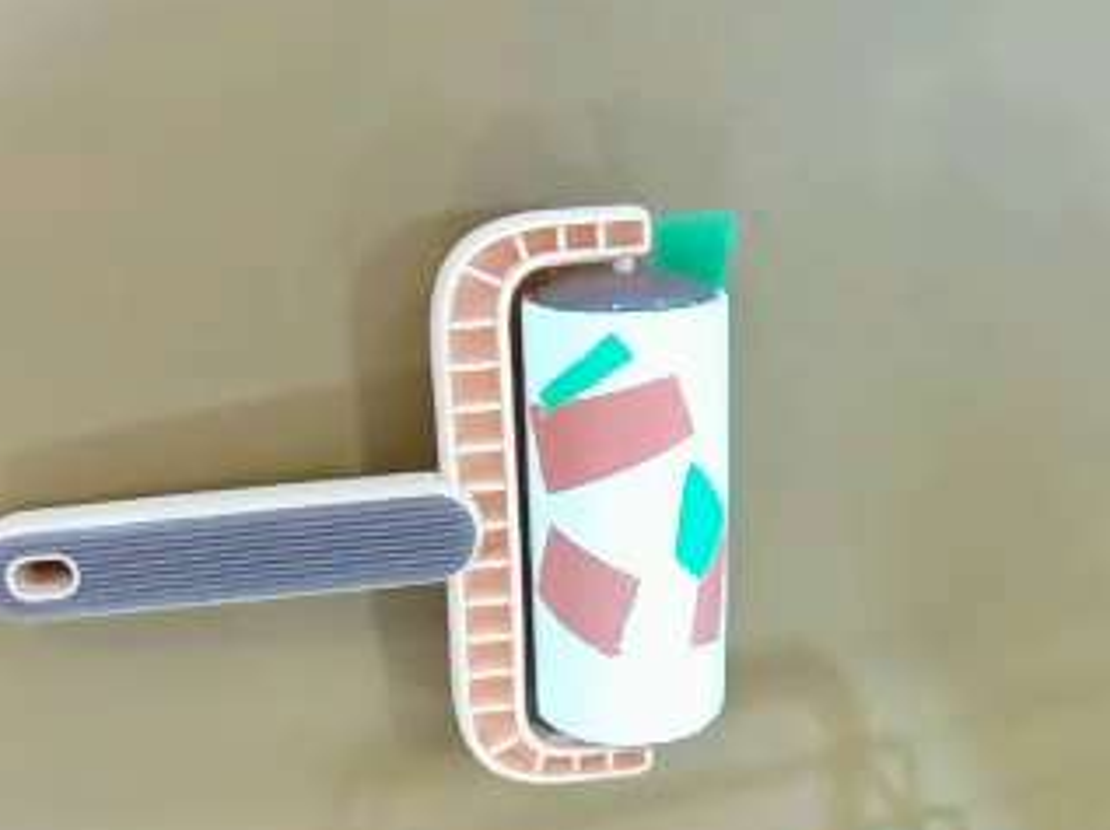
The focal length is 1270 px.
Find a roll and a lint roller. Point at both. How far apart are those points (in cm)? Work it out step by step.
Roll: at (628, 379), depth ≈ 25.7 cm
Lint roller: at (565, 520), depth ≈ 27.4 cm
Difference across the image ≈ 3.1 cm
Depth difference = 27.4 − 25.7 = 1.7 cm
Total distance = √(difference across the image² + depth difference²) = √(3.1² + 1.7²) = 3.5 cm
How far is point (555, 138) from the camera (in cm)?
28.3
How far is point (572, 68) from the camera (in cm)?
27.8
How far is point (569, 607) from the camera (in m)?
0.282
